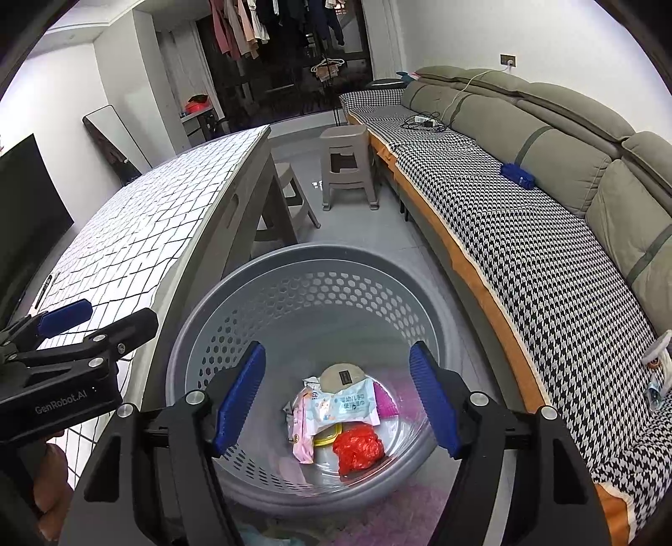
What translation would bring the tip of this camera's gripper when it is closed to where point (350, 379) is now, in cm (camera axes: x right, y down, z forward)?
(2.2, 11.4, 27.4)

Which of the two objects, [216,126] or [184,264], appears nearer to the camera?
[184,264]

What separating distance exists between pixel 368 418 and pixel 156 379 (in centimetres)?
30.1

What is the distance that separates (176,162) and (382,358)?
993 mm

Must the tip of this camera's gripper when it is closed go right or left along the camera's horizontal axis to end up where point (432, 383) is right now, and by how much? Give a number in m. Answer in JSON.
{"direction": "right", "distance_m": 0.035}

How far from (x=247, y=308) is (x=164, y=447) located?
25.6cm

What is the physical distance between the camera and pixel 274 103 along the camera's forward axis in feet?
9.391

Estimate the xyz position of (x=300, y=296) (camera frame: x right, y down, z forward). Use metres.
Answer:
(-0.047, 0.013, 0.333)

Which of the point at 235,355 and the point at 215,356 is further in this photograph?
the point at 235,355

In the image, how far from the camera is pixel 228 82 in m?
2.497

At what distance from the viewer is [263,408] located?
1.171 ft

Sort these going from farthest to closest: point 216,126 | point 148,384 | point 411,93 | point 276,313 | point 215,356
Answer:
1. point 216,126
2. point 411,93
3. point 276,313
4. point 215,356
5. point 148,384

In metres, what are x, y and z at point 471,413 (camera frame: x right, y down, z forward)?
(0.042, 0.040, 0.067)

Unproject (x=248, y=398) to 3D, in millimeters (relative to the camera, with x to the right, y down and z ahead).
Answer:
(-34, 42, 88)

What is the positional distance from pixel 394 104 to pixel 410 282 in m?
2.824

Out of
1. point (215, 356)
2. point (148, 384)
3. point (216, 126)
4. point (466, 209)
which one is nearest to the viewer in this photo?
point (148, 384)

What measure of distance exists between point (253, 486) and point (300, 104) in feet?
12.755

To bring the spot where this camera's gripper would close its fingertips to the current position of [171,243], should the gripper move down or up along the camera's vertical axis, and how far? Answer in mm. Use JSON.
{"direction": "up", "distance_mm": 99}

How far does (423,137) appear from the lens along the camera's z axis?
1.276m

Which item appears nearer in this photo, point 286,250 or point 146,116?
point 286,250

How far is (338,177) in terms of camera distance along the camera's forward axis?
1.558m

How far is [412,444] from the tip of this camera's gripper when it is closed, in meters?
0.077

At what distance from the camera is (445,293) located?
106.3 cm

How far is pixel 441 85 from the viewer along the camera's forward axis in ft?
5.153

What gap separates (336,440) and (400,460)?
0.843 feet

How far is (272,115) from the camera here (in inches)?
118.40

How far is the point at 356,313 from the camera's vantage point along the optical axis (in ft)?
1.091
